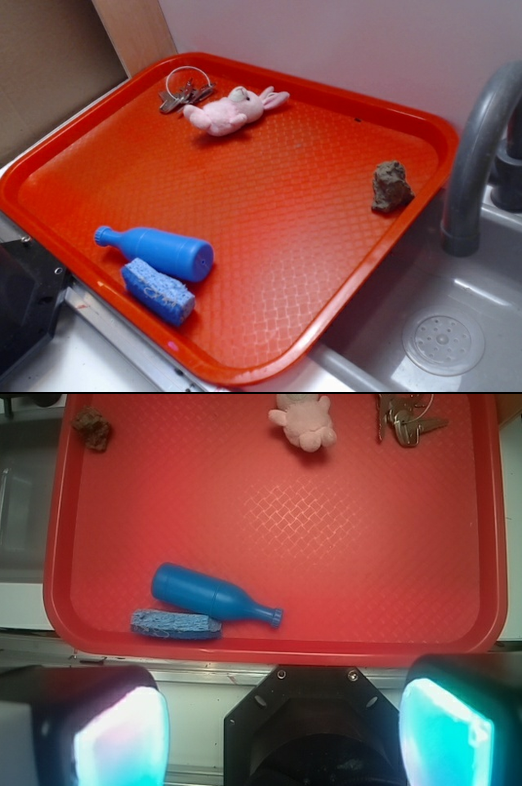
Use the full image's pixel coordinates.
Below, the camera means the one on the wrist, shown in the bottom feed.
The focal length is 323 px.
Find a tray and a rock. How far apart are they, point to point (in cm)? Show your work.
Tray: pixel (386, 542), depth ~ 30.7 cm
Rock: pixel (92, 428), depth ~ 29.1 cm
Offset in the image plane ~ 29.7 cm
Depth offset = 30.7 - 29.1 = 1.6 cm
Straight-line distance = sqrt(offset in the image plane**2 + depth offset**2) = sqrt(29.7**2 + 1.6**2) = 29.7 cm
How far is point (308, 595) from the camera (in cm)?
30.2
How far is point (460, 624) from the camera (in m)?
0.298
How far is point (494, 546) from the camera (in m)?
0.295
